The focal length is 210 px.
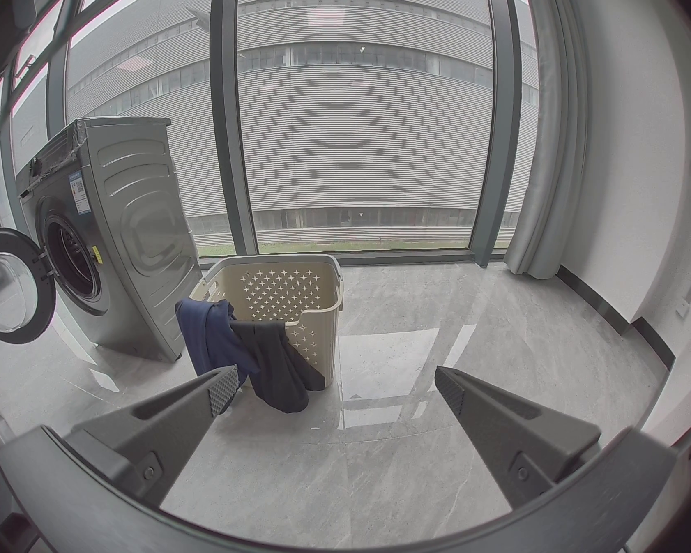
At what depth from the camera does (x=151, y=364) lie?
617 millimetres

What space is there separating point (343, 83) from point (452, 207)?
38.24 inches

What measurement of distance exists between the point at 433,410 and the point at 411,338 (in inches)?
11.94

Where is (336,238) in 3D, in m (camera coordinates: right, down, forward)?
(-0.056, -0.231, 1.295)

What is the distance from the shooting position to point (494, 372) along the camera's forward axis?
672 millimetres

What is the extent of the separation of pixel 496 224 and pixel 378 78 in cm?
108.4

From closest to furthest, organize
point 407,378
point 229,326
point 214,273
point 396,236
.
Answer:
point 229,326
point 214,273
point 407,378
point 396,236

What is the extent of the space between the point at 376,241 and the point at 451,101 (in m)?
0.952

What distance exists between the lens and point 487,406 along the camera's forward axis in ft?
0.212

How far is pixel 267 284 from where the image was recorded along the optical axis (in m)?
0.680

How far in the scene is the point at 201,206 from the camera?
41.42 inches

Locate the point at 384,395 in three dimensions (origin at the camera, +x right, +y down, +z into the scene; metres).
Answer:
(0.128, 0.377, 0.631)

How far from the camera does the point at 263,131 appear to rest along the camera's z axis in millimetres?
897

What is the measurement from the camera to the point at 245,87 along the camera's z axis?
756 millimetres

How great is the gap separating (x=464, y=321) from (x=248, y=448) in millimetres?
948

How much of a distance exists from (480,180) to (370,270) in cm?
93.3

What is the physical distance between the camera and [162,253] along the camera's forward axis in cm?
58.3

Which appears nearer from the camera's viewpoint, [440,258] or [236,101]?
[236,101]

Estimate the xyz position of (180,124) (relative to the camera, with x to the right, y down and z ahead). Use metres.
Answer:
(-0.881, -0.809, 0.772)

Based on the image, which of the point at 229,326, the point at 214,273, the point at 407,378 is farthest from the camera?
the point at 407,378

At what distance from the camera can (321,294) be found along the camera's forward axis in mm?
712

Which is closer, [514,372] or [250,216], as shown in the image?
[514,372]

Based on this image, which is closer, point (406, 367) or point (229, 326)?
point (229, 326)
